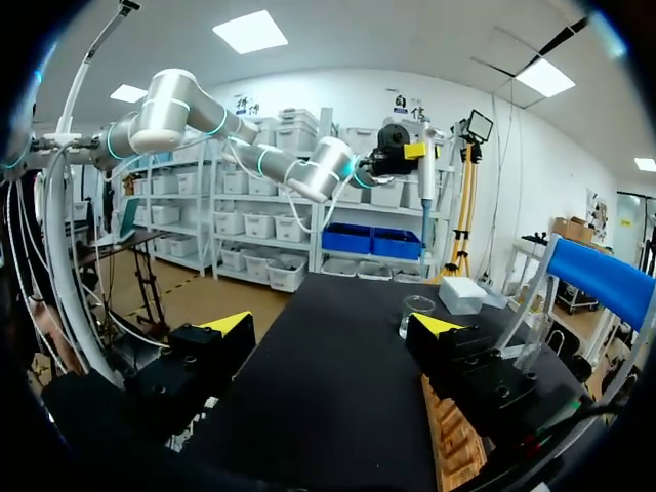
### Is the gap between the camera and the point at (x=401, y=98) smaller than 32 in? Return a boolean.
False

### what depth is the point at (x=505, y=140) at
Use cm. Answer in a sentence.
The estimated depth of the point at (x=505, y=140) from the camera is 183.5 cm.

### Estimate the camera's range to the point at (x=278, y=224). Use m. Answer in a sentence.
The point at (x=278, y=224) is at a depth of 1.979 m.

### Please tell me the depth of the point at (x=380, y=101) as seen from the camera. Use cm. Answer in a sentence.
The point at (x=380, y=101) has a depth from the camera of 203.9 cm.

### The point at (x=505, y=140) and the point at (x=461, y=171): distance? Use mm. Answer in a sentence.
The distance from the point at (x=505, y=140) to the point at (x=461, y=171) is 1278 mm.

